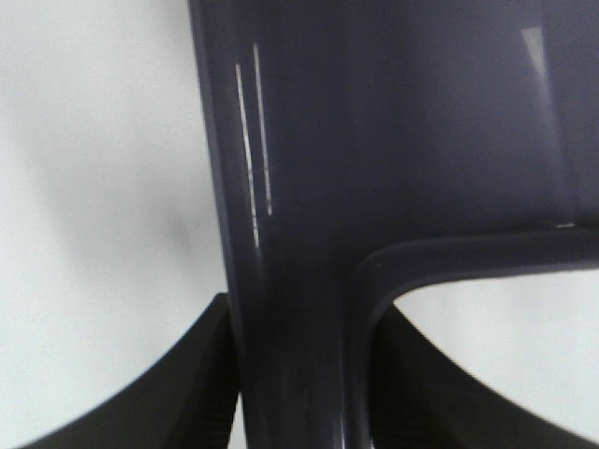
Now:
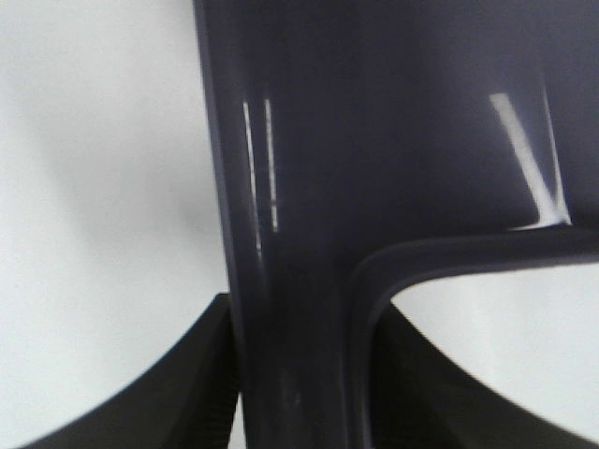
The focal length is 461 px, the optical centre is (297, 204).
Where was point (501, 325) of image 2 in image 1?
[518, 364]
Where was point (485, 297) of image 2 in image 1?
[503, 337]
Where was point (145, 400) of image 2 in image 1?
on the gripper
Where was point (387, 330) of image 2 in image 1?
on the gripper
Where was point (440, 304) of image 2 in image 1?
[459, 343]
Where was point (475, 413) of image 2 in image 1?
on the gripper
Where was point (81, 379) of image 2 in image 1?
hidden
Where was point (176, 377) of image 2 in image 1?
on the gripper
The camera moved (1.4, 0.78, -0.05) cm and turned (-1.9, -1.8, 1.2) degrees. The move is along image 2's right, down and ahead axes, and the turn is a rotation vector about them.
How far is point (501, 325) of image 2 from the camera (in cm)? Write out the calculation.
Same point in image 1: (518, 364)
Lens distortion: small
Without the rotation = (518, 364) rotated by (1.9, 1.8, -1.2) degrees = (537, 345)
Shift in x = 537 - 501 = 36 px
Pixels from centre = 537 - 297 = 240 px
Depth = (focal length * move right - pixels from centre * move ahead) / shift = (461 * 1.4 - 240 * (-0.05)) / 36 = (645.4 - (-12)) / 36 = 657.4 / 36 = 18.3 cm
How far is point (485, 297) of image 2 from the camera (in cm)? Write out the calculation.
Same point in image 1: (503, 337)
Lens distortion: small
Without the rotation = (503, 337) rotated by (1.9, 1.8, -1.2) degrees = (521, 318)
Shift in x = 521 - 485 = 36 px
Pixels from centre = 521 - 297 = 224 px
Depth = (focal length * move right - pixels from centre * move ahead) / shift = (461 * 1.4 - 224 * (-0.05)) / 36 = (645.4 - (-11.2)) / 36 = 656.6 / 36 = 18.2 cm
